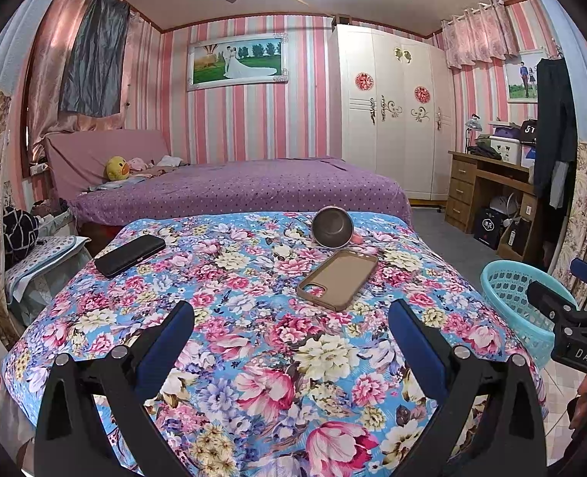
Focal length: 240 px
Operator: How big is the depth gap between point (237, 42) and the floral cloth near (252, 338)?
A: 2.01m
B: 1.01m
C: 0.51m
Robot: A: 2.01m
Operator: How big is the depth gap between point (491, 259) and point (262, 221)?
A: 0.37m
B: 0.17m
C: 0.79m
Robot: C: 0.79m
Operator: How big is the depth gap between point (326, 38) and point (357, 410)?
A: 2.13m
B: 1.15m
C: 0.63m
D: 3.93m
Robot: A: 2.13m
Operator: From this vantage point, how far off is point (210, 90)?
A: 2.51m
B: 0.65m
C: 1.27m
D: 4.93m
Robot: A: 2.51m
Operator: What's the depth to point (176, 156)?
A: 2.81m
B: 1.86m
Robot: A: 2.81m
